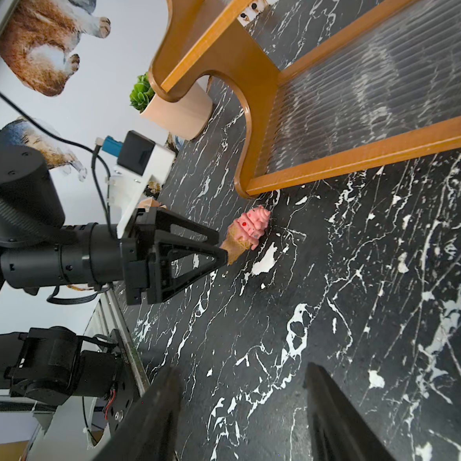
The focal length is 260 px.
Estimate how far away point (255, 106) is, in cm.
34.6
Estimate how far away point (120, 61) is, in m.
0.641
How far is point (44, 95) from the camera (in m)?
0.574
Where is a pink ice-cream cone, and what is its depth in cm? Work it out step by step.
Pixel: (247, 228)
Edge pixels: (237, 218), (255, 248)
Size in pixels = √((255 − 237)² + (248 − 218)²) = 35 px
True size ≈ 3.8 cm
Depth = focal length × true size / size in pixels = 260 × 3.8 / 35 = 28.2 cm
